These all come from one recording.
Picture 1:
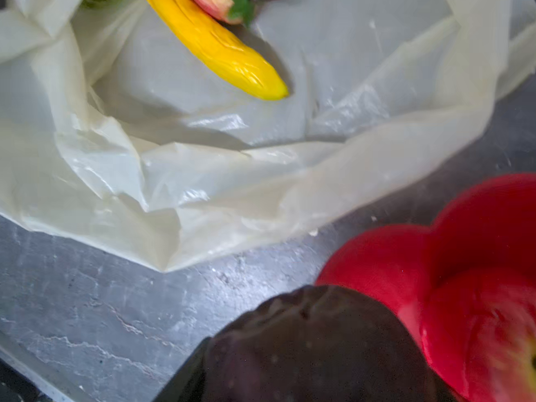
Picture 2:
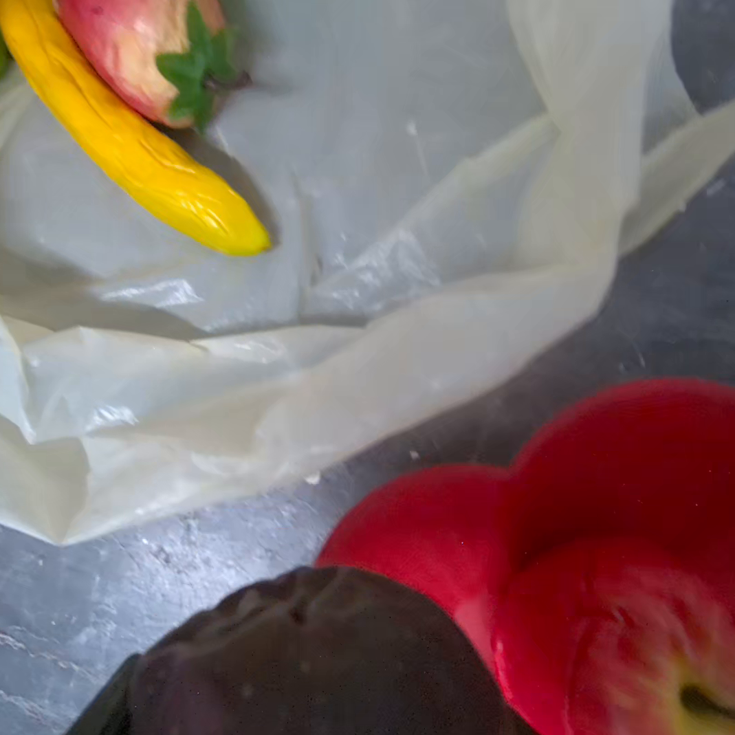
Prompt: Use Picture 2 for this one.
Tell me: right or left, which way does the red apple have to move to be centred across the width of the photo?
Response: Left

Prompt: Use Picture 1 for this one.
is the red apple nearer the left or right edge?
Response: Right

